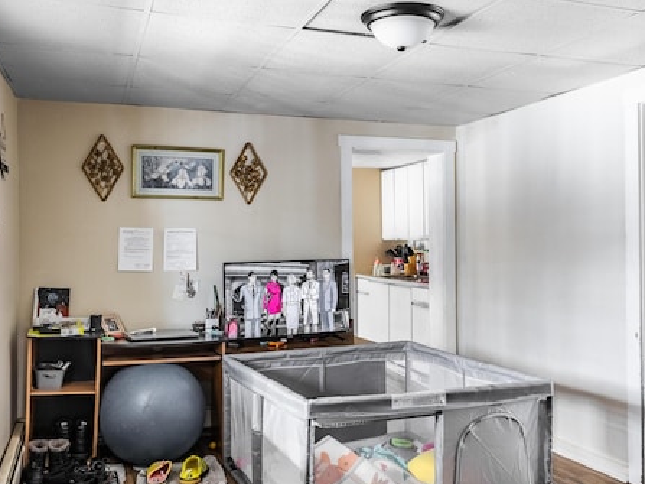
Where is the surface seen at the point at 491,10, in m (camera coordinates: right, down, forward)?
(0.68, -0.93, 2.75)

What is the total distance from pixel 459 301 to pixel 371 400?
8.12ft

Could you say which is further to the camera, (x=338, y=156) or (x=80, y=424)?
(x=338, y=156)

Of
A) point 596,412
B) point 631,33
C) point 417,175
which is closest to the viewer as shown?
point 631,33

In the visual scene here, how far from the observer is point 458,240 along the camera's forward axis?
17.3ft

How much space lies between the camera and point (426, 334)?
6359 mm

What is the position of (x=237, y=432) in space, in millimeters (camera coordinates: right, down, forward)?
(-492, 1102, 3896)

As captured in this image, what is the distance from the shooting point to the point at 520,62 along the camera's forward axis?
3517 mm

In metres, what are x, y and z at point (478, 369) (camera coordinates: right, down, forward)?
(0.87, 0.71, 3.77)

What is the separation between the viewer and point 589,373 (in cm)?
403

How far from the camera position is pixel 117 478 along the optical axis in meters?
3.80

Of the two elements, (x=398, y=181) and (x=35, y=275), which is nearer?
(x=35, y=275)

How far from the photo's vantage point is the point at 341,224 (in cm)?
505

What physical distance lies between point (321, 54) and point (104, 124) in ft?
6.02

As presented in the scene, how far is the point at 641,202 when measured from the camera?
364 centimetres

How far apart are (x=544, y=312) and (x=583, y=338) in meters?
0.37

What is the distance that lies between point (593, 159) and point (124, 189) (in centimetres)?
298

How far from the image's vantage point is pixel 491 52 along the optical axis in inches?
131

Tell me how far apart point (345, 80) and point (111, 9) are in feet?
4.95

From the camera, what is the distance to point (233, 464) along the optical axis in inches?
157

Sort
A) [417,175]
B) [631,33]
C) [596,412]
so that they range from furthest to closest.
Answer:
[417,175] > [596,412] > [631,33]

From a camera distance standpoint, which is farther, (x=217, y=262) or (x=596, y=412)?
(x=217, y=262)

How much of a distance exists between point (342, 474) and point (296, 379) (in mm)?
1186
